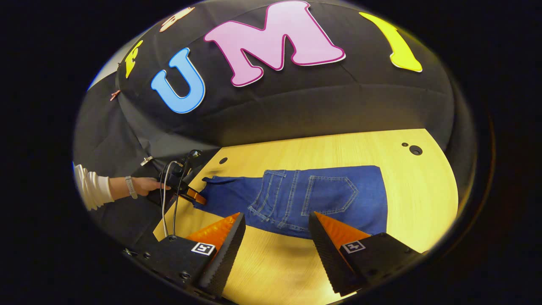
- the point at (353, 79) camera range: 28.5 cm
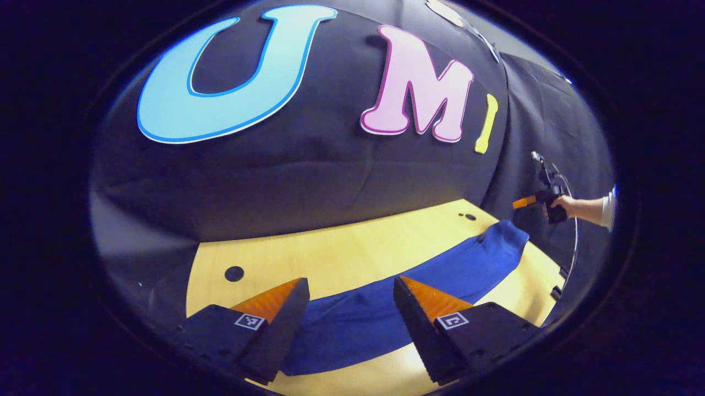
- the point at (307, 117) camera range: 26.1 cm
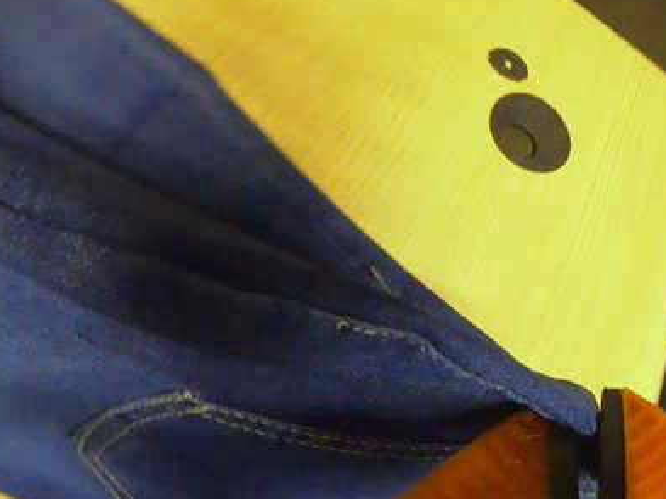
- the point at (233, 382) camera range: 17.8 cm
